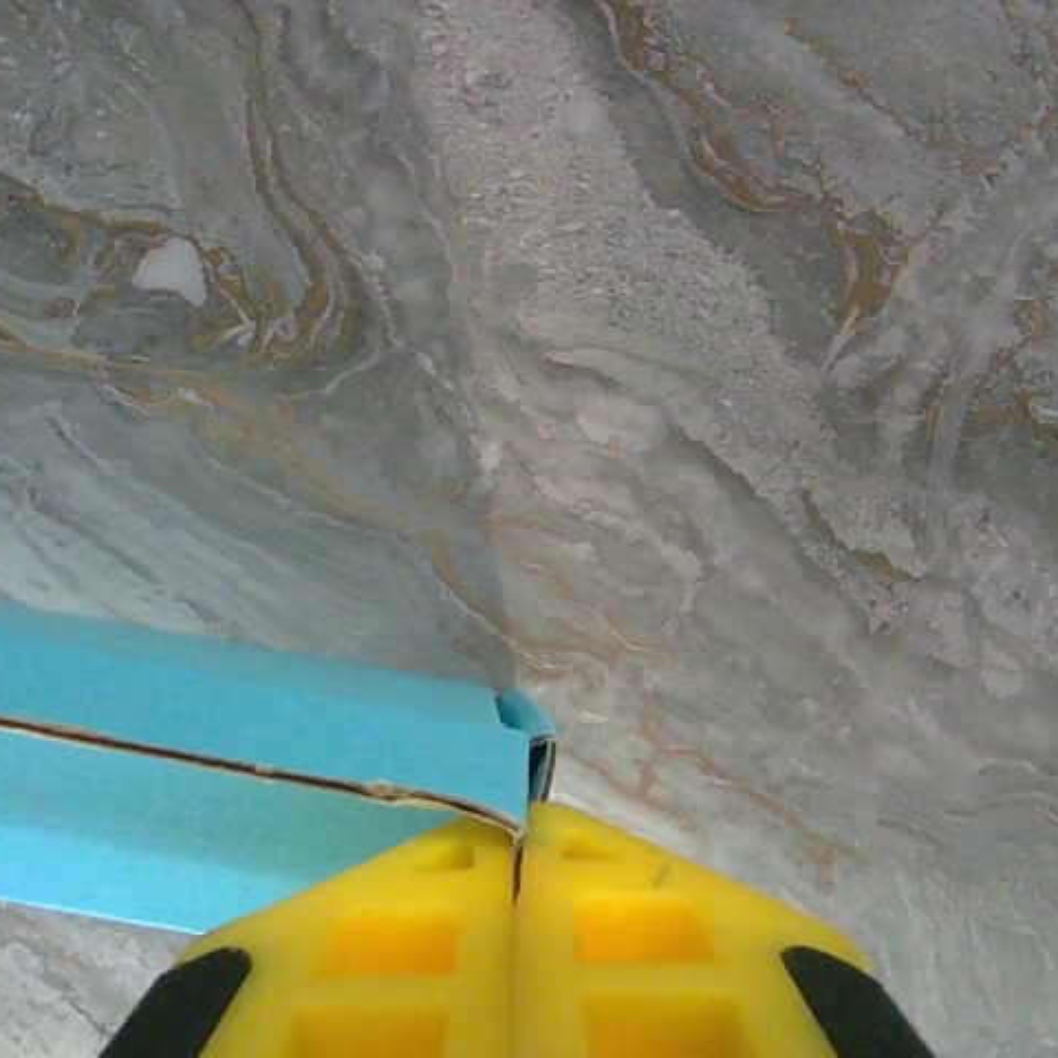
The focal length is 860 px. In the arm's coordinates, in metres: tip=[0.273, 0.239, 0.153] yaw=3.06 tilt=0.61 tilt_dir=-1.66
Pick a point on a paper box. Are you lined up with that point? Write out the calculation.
Paper box: at (1, 750)
Going straight down, the gripper lands at: (511, 751)
Error right in the picture: about -0.056 m
Error up in the picture: about 0.011 m
Picture right, in the arm's axes = (cos(yaw), sin(yaw)) = (cos(3.06), sin(3.06)) = (-0.997, 0.082)
Picture up, in the arm's axes = (-sin(yaw), cos(yaw)) = (-0.082, -0.997)
Move = error right * picture right + error up * picture up = -0.056 * (-0.997, 0.082) + 0.011 * (-0.082, -0.997) = (0.055, -0.016) m
Target = tip + move = (0.273, 0.239) + (0.055, -0.016) = (0.328, 0.223) m
Distance to move = sqrt(0.055^2 + (-0.016)^2) = 0.057 m
Lined up (within 0.02 m)? 0.057 >= 0.02, so no
